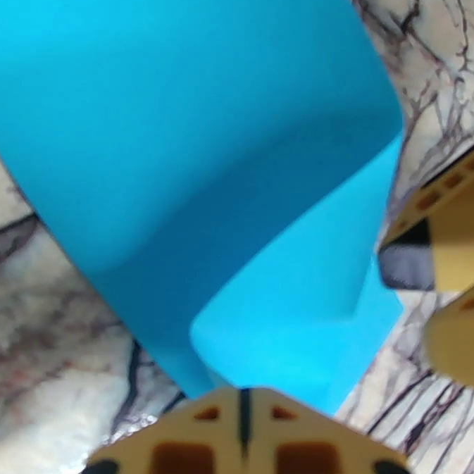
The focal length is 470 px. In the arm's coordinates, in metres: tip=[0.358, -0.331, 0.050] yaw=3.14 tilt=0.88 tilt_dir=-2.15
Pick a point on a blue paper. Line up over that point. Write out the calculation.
Blue paper: pixel (165, 65)
Going straight down, the gripper lands at: (140, 361)
Offset right in the picture ≈ -0.002 m
Offset up in the picture ≈ 0.083 m
Picture right, in the arm's axes = (cos(yaw), sin(yaw)) = (cos(3.14), sin(3.14)) = (-1.000, 0.002)
Picture up, in the arm's axes = (-sin(yaw), cos(yaw)) = (-0.002, -1.000)
Move = offset right × picture right + offset up × picture up = -0.002 × (-1.000, 0.002) + 0.083 × (-0.002, -1.000) = (0.002, -0.083) m
Goal = tip + move = (0.358, -0.331) + (0.002, -0.083) = (0.360, -0.414) m
Distance to move = √(0.002² + (-0.083)²) = 0.083 m
Lined up before the move (within 0.02 m)? 0.083 ≥ 0.02, so no
